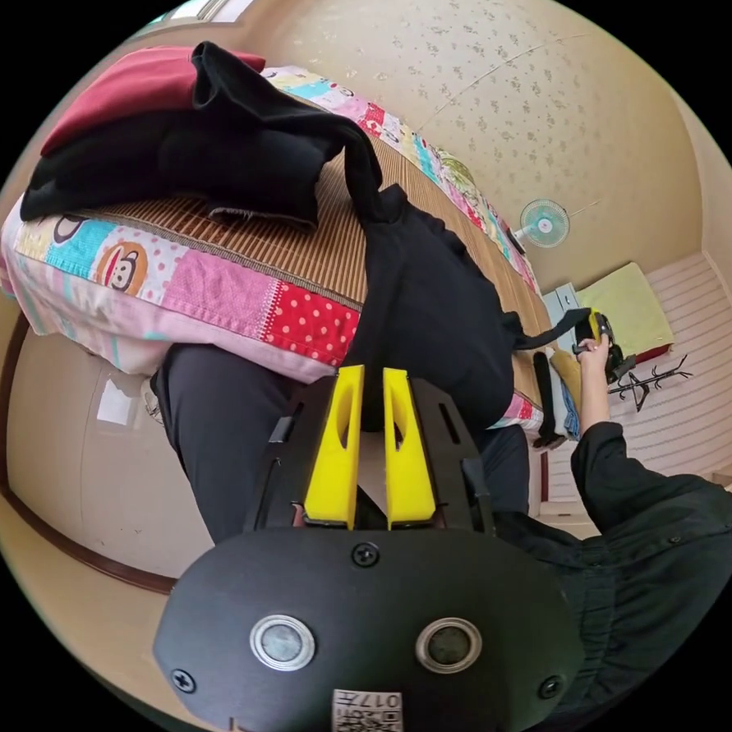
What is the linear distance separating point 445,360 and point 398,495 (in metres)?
0.350

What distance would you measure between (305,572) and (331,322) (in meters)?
0.260

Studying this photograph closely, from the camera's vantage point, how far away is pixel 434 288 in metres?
0.409

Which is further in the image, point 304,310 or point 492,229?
point 492,229

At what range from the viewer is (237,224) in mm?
244

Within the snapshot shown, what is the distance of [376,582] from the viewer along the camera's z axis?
0.038 metres

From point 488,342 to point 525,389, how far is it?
275 millimetres

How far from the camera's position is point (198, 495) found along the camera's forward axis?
0.171 metres

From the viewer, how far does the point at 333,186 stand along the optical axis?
37.7 cm

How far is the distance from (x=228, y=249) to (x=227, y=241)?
0.013 metres

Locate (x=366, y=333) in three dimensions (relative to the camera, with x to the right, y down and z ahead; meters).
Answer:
(0.000, -0.040, 0.287)

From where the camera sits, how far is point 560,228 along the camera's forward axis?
1.108 meters

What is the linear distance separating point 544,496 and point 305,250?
3.120m

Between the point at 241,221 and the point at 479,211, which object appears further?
the point at 479,211

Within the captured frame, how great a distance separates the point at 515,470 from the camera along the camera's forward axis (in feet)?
1.525

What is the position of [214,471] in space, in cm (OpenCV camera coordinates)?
(-14.1, 9.5, 17.4)

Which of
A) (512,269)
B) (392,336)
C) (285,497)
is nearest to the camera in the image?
(285,497)

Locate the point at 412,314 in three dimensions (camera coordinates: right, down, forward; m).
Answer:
(0.073, -0.081, 0.354)

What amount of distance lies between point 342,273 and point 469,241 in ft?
2.276

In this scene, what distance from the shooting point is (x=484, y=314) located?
20.28 inches

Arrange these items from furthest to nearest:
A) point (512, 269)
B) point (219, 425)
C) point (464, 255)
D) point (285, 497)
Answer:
point (512, 269)
point (464, 255)
point (219, 425)
point (285, 497)

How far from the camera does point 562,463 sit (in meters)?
1.871

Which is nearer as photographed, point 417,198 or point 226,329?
point 226,329
